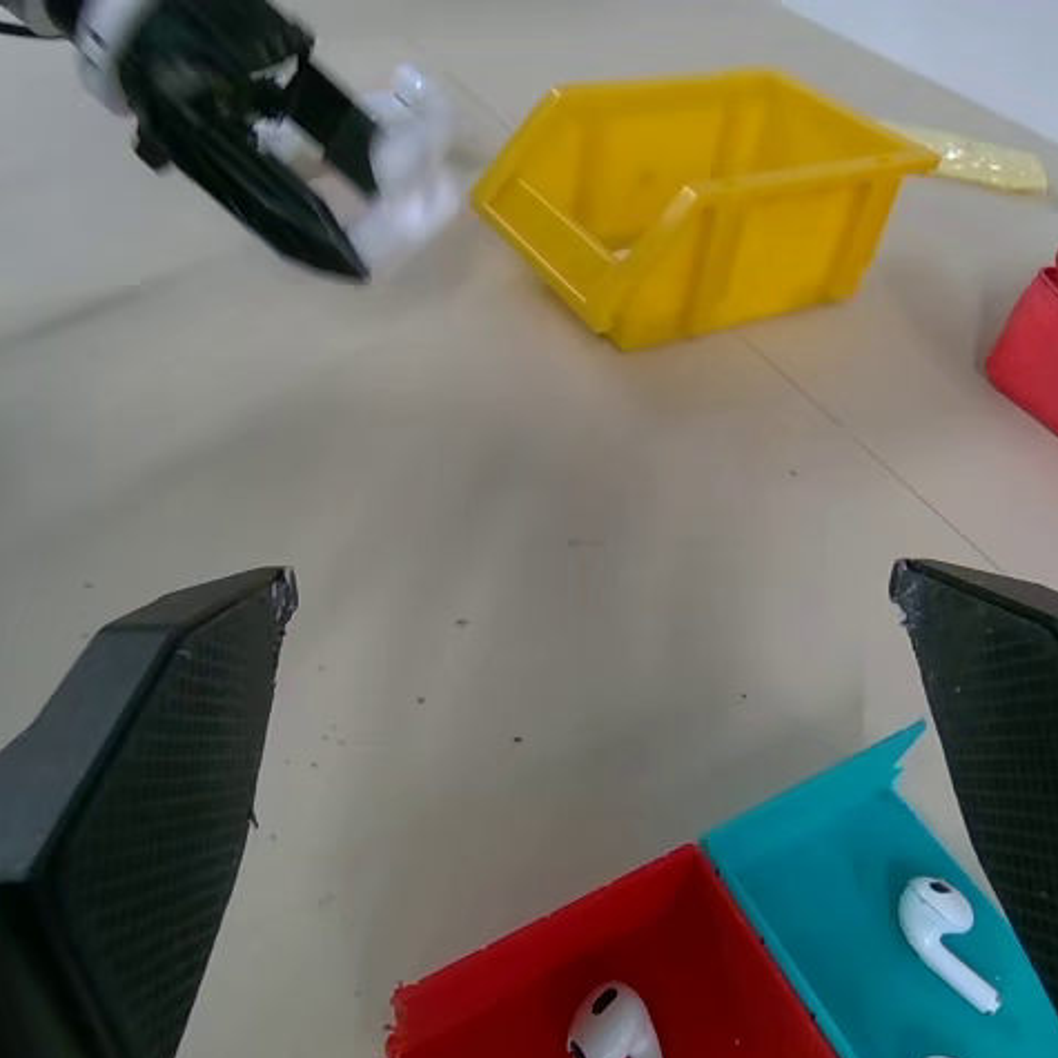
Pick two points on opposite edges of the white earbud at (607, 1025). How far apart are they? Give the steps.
Physical size ≈ 1.8 cm
Endpoints: (571, 1025), (651, 1025)
Size in the image = 651 − 571 = 80 px
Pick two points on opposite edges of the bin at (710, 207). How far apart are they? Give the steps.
Physical size ≈ 17.6 cm
Endpoints: (544, 101), (846, 295)
Size in the image = √((846 − 544)² + (295 − 101)²) = 359 px
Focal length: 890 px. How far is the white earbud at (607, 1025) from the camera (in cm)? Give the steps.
Distance = focal length × physical size / size in the image = 890 × 1.8 / 80 = 20.0 cm
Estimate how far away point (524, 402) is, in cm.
37.5
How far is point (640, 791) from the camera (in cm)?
25.1
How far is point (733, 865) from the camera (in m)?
0.231
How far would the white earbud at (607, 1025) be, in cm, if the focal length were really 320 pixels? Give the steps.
Distance = focal length × physical size / size in the image = 320 × 1.8 / 80 = 7.2 cm
